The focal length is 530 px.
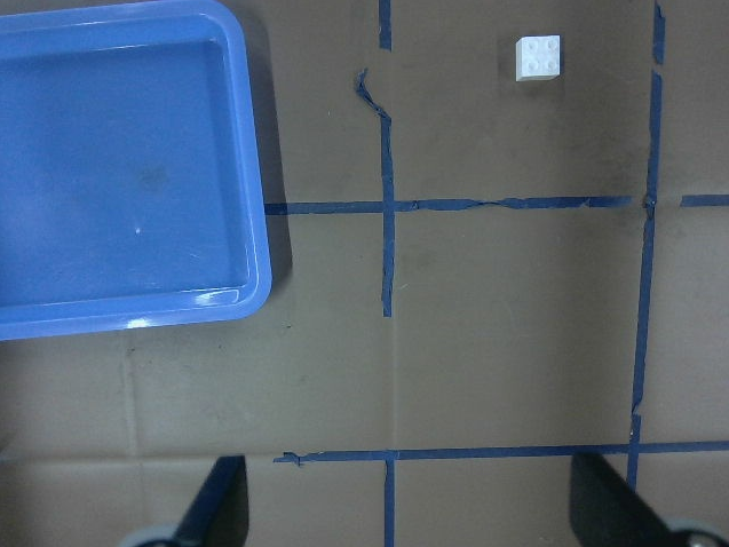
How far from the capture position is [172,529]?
1.733ft

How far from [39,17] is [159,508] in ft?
1.484

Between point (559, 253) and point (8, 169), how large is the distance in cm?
49.9

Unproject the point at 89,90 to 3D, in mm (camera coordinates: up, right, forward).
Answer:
(159, -238, 459)

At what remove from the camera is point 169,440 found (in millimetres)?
513

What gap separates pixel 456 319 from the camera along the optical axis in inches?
19.37

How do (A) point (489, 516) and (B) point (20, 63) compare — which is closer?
(B) point (20, 63)

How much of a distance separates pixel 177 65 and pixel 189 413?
31.7 cm

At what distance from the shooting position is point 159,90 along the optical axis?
45.9 cm

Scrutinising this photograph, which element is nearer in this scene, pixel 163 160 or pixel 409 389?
pixel 163 160

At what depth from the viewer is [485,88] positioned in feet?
1.502

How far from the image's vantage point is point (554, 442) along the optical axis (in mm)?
512

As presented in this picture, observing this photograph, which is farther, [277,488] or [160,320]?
[277,488]

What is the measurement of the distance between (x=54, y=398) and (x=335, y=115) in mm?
376

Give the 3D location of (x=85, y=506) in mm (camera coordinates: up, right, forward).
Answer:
(-230, -276, 524)

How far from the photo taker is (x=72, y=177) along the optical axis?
47.1 cm

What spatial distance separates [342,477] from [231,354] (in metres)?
0.162

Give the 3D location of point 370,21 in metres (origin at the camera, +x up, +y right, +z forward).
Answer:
(0.215, 0.005, 0.448)

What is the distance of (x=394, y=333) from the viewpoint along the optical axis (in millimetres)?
494

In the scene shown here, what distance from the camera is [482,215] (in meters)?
0.476

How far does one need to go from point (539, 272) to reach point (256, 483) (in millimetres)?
338
